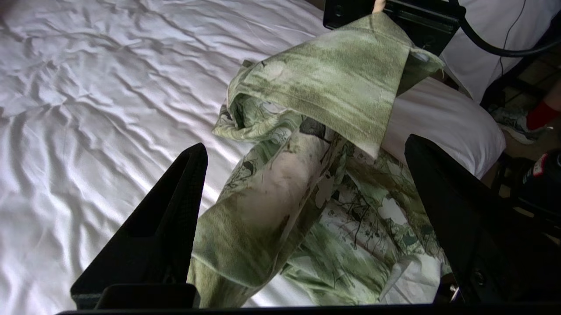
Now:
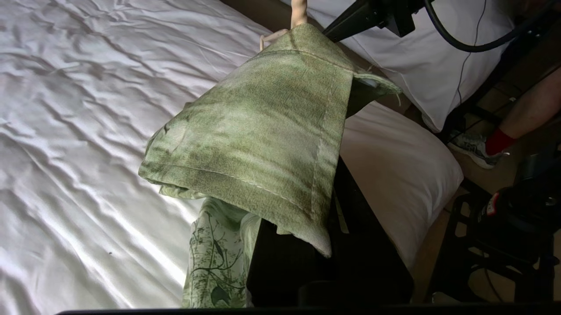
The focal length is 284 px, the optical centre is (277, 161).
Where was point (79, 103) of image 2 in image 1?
[146, 76]
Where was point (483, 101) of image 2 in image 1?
[525, 74]
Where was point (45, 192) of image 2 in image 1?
[128, 152]
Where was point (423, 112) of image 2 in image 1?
[460, 85]
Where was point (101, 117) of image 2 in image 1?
[166, 88]
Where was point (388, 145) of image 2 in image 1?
[432, 111]
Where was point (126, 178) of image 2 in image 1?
[193, 140]
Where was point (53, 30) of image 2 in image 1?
[116, 10]
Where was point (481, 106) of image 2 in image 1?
[522, 78]
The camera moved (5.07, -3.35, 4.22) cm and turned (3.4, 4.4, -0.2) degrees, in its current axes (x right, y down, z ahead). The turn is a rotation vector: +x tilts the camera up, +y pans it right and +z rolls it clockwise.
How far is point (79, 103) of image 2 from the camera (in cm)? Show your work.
In image 1: (146, 76)
Lens distortion: small
Corrected for the turn = (146, 76) rotated by (-3.4, -4.4, 0.2) degrees = (121, 91)
Parallax in x = 121 - 79 = 42 px
Pixels from centre = 121 - 277 = -156 px
Depth = (focal length * move right - pixels from centre * move ahead) / parallax = (284 * 5.07 - (-156) * 4.22) / 42 = (1439.88 - (-658.32)) / 42 = 2098.2 / 42 = 50.0 cm
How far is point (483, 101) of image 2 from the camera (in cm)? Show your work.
In image 1: (525, 74)
Lens distortion: small
Corrected for the turn = (525, 74) rotated by (-3.4, -4.4, 0.2) degrees = (486, 97)
Parallax in y = 97 - 101 = -4 px, too small to triangulate
Depth: about 150.4 cm
